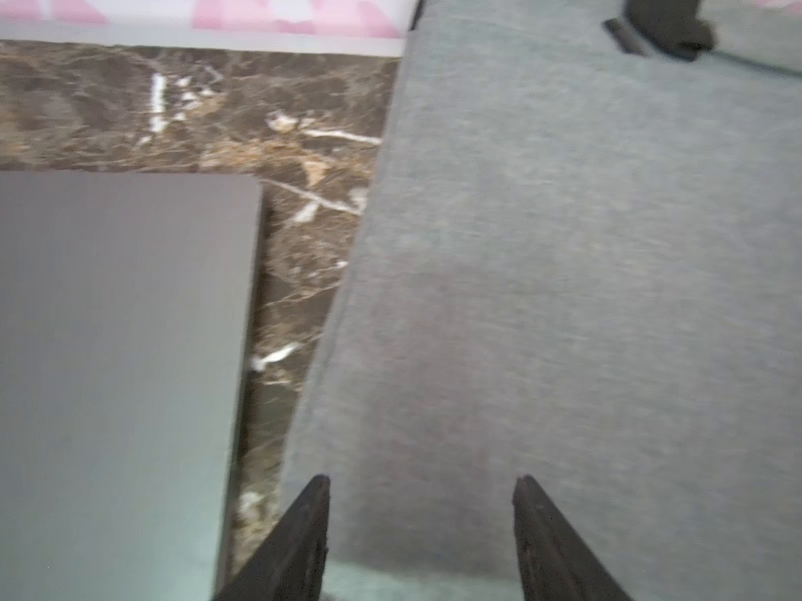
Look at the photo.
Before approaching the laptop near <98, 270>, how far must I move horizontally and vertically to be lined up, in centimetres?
left: 14.9 cm and up: 3.1 cm
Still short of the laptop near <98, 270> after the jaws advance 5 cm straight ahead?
yes
